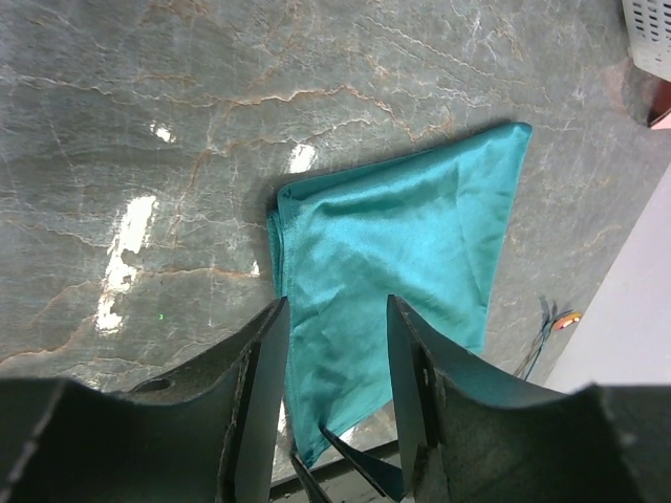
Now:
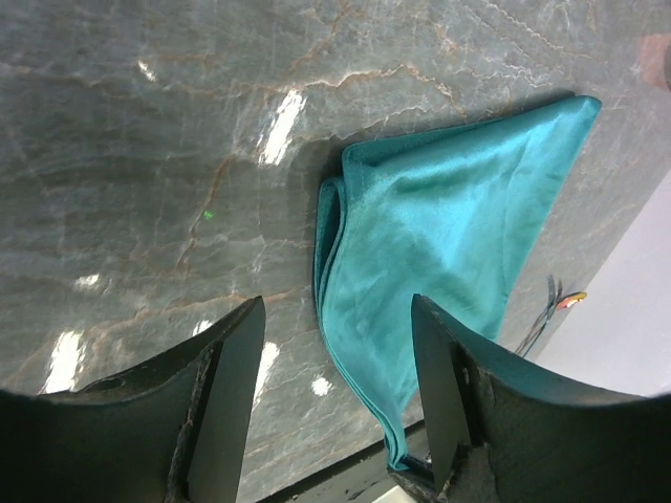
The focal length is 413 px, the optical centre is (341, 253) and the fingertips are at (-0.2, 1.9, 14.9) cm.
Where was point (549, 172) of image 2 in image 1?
[498, 190]
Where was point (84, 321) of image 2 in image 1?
[95, 274]
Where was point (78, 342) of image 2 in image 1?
[90, 292]
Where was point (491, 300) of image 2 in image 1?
[467, 309]
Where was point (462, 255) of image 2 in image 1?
[423, 268]
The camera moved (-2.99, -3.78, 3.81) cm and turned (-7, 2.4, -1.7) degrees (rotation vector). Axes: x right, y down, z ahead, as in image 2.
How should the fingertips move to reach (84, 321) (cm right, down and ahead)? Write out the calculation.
In image 1: (95, 274)
Lens distortion: small
Without the rotation = (95, 274) rotated by (7, -2.4, 1.7) degrees = (71, 216)
Parallax in y = 216 - 321 = -105 px
Pixels from centre = 216 - 253 = -37 px
Depth = (focal length · move down - pixels from centre · move ahead) / parallax = (413 · (-3.78) - (-37) · 3.81) / (-105) = (-1561.14 - (-140.97)) / (-105) = -1420.17 / (-105) = 13.5 cm
Right of the camera = (x - centre x) · depth / focal length = (84 - 341) · 13.5 / 413 = -8.4 cm
Down from the camera = (y - centre y) · depth / focal length = (321 - 253) · 13.5 / 413 = 2.2 cm
Offset = (right, down, depth) - fingertips = (-8.4, 2.2, 13.5) - (-0.2, 1.9, 14.9) = (-8.2, 0.3, -1.4) cm
Between the fingers? no
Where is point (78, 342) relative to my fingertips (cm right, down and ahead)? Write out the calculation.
In image 1: (90, 292)
Lens distortion: small
Without the rotation = (90, 292) rotated by (7, -2.4, 1.7) degrees = (66, 234)
Parallax in y = 234 - 342 = -108 px
Pixels from centre = 234 - 253 = -19 px
Depth = (focal length · move down - pixels from centre · move ahead) / parallax = (413 · (-3.78) - (-19) · 3.81) / (-108) = (-1561.14 - (-72.39)) / (-108) = -1488.75 / (-108) = 13.8 cm
Right of the camera = (x - centre x) · depth / focal length = (78 - 341) · 13.8 / 413 = -8.8 cm
Down from the camera = (y - centre y) · depth / focal length = (342 - 253) · 13.8 / 413 = 3.0 cm
Offset = (right, down, depth) - fingertips = (-8.8, 3.0, 13.8) - (-0.2, 1.9, 14.9) = (-8.6, 1.1, -1.1) cm
Between the fingers? no
